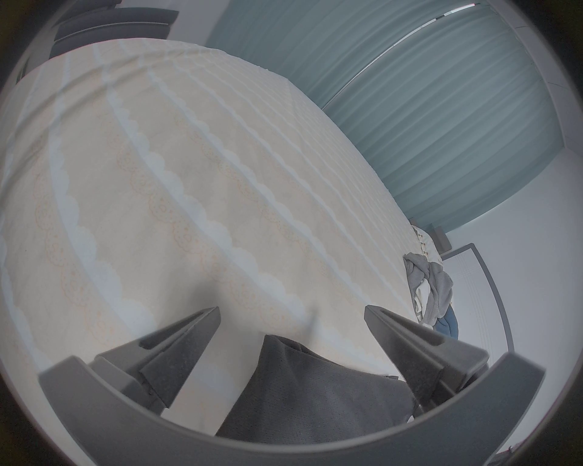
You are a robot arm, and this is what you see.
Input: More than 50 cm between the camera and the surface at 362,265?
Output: no
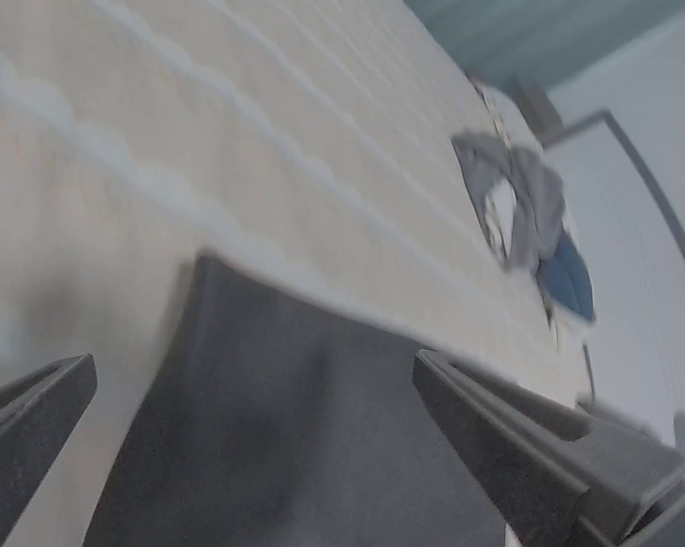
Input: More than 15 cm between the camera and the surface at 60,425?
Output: no
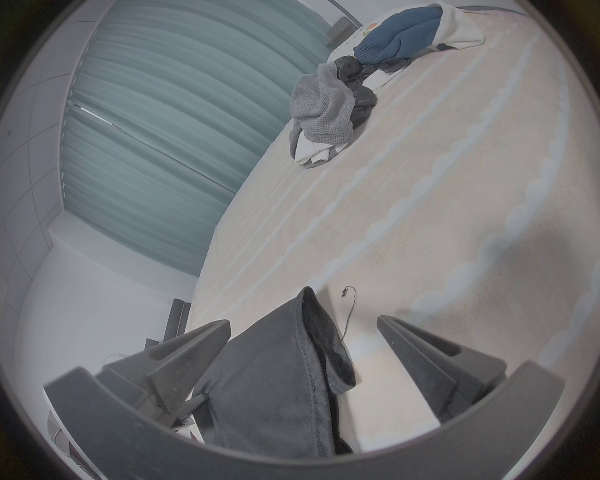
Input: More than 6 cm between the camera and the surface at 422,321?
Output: yes
